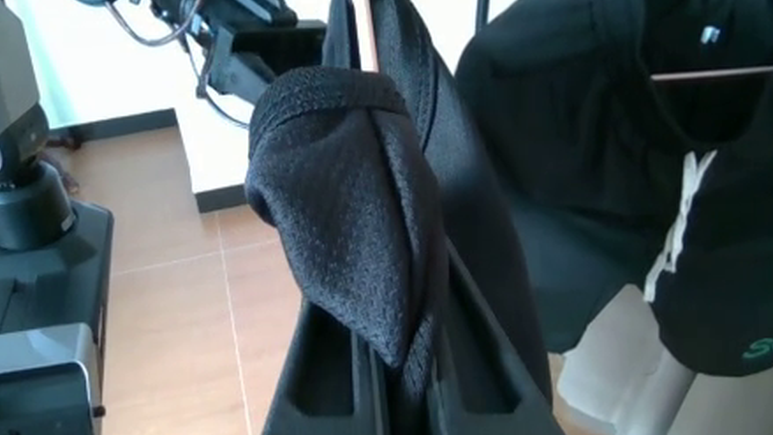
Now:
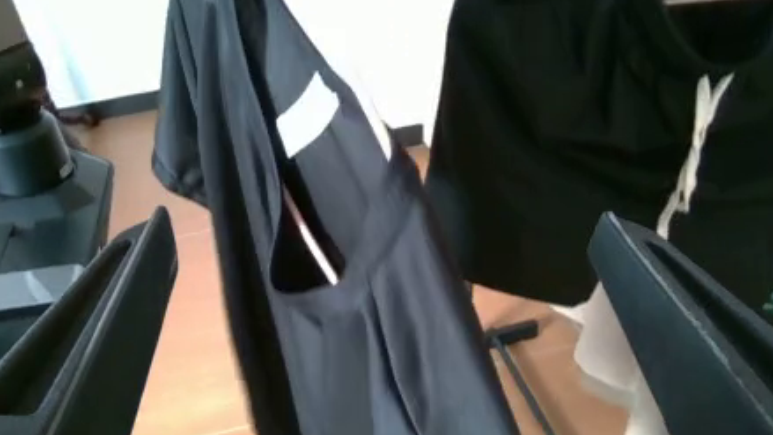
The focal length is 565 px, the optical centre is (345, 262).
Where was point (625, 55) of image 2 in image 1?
[617, 127]
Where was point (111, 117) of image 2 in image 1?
[95, 139]
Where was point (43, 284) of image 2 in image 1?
[51, 343]
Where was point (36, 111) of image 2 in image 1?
[38, 164]
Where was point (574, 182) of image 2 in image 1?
[567, 241]
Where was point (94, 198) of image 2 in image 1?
[95, 251]
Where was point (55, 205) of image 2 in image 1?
[57, 259]
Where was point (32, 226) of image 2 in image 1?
[34, 281]
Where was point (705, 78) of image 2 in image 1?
[691, 154]
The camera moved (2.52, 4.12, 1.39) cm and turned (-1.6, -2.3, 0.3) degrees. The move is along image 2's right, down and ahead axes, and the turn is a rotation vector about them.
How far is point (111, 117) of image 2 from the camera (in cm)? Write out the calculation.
Same point in image 1: (95, 139)
Lens distortion: small
Corrected for the turn = (95, 139) rotated by (1.6, 2.3, -0.3) degrees = (119, 126)
Parallax in y = 126 − 117 = 9 px, too small to triangulate
Estimated depth ≈ 259.4 cm
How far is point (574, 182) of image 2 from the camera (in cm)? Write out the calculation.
Same point in image 1: (567, 241)
Lens distortion: small
Corrected for the turn = (567, 241) rotated by (1.6, 2.3, -0.3) degrees = (594, 223)
Parallax in y = 223 − 182 = 41 px
Pixels from centre = 223 − 262 = -39 px
Depth = (focal length × move down − pixels from centre × move ahead) / parallax = (565 × 4.12 − (-39) × 1.39) / 41 = (2327.8 − (-54.21)) / 41 = 2382.01 / 41 = 58.1 cm
